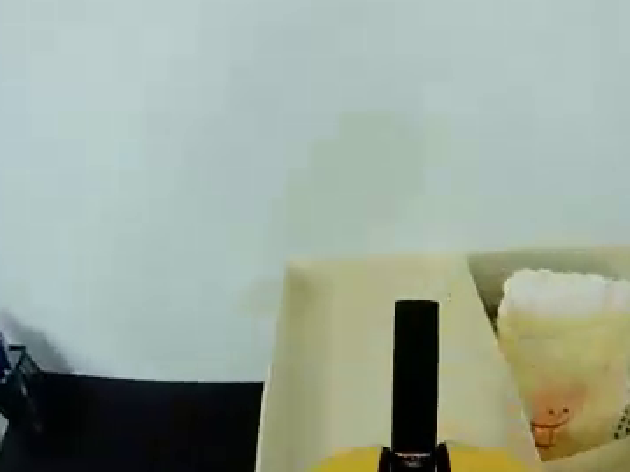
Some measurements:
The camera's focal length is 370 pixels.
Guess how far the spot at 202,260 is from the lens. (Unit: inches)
10.9
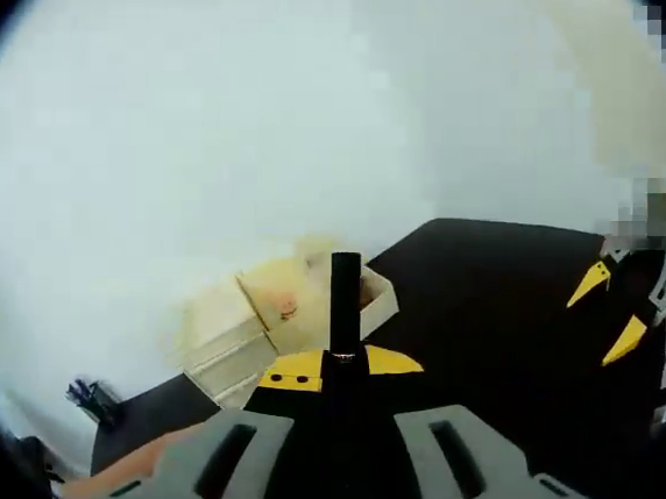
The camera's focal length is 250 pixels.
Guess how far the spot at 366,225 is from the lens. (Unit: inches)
24.6
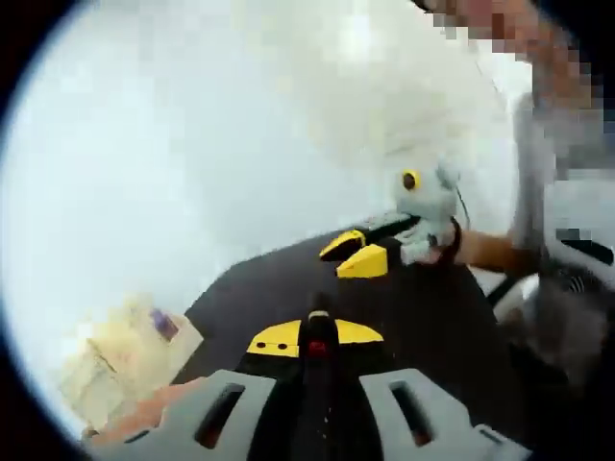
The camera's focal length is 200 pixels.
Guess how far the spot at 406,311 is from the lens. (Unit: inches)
8.9
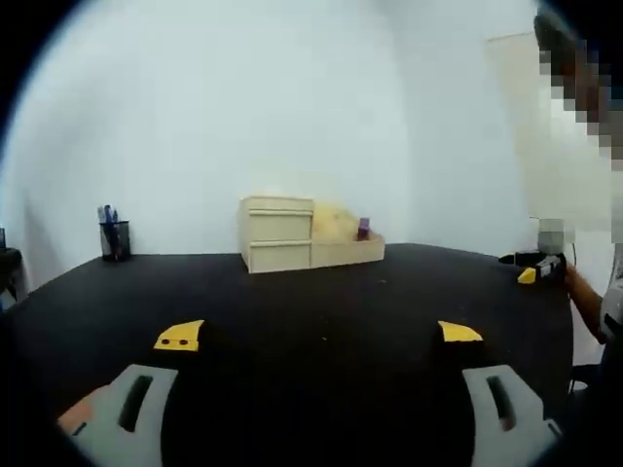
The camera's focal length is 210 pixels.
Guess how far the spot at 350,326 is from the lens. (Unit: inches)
8.1
